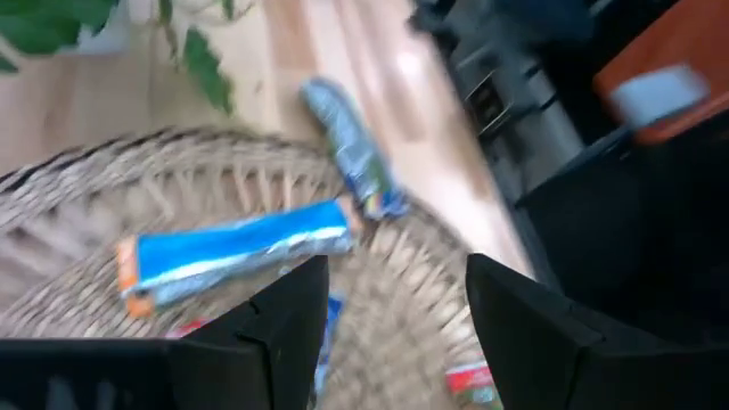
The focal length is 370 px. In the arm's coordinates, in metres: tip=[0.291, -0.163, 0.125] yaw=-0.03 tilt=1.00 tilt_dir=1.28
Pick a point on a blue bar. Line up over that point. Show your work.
Blue bar: pixel (234, 251)
Going straight down, the gripper lands at: (303, 360)
Gap right in the picture ≈ -0.050 m
Gap up in the picture ≈ 0.052 m
Picture right, in the arm's axes = (cos(yaw), sin(yaw)) = (cos(-0.03), sin(-0.03)) = (1.000, -0.030)
Picture up, in the arm's axes = (-sin(yaw), cos(yaw)) = (0.030, 1.000)
Move = gap right × picture right + gap up × picture up = -0.050 × (1.000, -0.030) + 0.052 × (0.030, 1.000) = (-0.048, 0.053) m
Goal = tip + move = (0.291, -0.163) + (-0.048, 0.053) = (0.243, -0.110) m
Length of the move = √((-0.048)² + 0.053²) = 0.072 m
Lined up before the move (within 0.02 m)? 0.072 ≥ 0.02, so no
